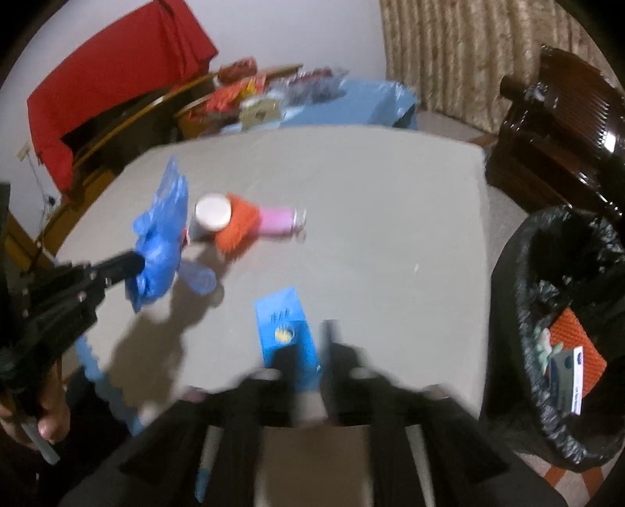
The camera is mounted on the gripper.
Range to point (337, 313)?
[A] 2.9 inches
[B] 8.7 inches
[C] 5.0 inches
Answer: B
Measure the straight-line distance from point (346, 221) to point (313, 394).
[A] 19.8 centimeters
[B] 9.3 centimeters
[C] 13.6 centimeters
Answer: A
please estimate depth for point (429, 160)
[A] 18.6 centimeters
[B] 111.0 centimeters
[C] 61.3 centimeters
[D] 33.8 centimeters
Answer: D
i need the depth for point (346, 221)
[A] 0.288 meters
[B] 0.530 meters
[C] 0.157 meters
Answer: A
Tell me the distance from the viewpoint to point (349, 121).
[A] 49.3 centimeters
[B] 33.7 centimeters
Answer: A
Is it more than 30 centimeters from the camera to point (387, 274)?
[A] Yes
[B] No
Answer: B
